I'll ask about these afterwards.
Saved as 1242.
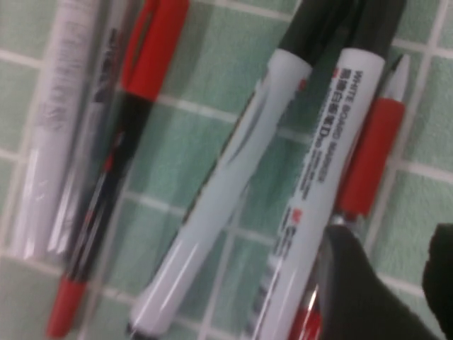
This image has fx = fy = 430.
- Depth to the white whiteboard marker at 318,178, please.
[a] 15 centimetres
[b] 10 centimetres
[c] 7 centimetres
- a
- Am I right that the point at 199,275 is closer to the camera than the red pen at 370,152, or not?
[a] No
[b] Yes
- a
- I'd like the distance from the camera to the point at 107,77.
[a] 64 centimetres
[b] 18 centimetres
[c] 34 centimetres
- b
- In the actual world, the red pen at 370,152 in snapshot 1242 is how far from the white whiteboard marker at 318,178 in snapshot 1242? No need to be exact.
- 2 centimetres
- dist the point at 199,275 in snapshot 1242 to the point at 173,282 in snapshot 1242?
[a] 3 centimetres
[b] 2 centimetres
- b
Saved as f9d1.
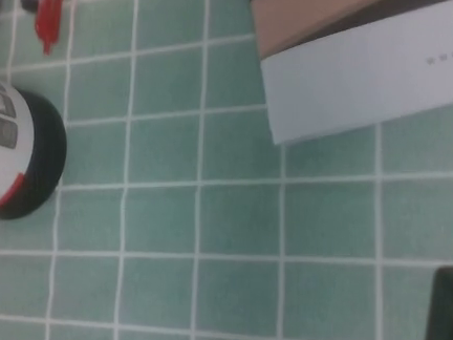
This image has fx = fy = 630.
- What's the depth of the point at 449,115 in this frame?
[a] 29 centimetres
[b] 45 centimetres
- a
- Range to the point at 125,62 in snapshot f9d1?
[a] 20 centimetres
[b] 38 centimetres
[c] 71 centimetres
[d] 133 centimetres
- b
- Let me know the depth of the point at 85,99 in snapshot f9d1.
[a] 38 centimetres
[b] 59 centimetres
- a
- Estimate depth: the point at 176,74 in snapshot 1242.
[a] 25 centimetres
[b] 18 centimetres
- b
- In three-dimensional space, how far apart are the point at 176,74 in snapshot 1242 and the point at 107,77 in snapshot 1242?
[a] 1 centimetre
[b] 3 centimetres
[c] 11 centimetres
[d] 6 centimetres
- b
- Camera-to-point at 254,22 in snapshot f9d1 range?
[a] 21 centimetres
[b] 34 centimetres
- b
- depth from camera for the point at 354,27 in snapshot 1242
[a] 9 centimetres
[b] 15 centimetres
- b
